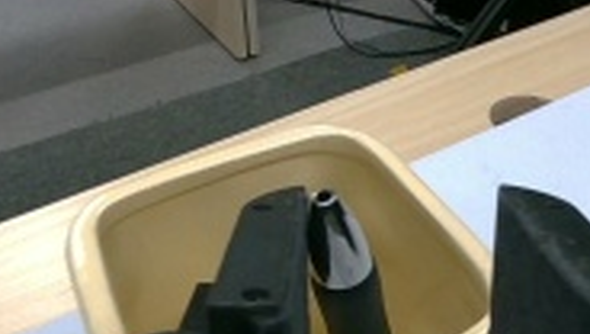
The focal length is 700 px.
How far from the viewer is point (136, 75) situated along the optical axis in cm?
177.2

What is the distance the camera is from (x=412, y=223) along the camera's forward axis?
0.170 meters

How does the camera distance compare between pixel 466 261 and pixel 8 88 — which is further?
pixel 8 88

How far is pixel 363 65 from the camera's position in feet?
5.761

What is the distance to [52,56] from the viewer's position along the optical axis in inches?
73.45

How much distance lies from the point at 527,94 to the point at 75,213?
27.9 centimetres

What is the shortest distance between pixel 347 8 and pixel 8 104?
914 millimetres

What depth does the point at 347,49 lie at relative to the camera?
71.93 inches

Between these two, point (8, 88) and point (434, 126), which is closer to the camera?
point (434, 126)

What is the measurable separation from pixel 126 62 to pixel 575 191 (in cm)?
162.4

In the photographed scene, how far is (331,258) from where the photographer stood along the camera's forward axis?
120 mm

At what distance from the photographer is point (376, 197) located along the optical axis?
185mm

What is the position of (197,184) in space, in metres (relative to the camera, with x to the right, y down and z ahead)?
(-0.025, 0.005, 0.180)

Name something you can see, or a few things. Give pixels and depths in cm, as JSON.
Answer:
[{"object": "cream cup", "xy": [149, 232], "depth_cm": 17.9}]

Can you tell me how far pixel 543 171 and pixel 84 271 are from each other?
0.850 feet

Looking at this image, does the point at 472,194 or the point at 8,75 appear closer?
the point at 472,194

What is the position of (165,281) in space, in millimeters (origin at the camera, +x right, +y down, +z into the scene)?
(-35, 31, 190)

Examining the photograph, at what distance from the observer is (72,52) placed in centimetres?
188.1
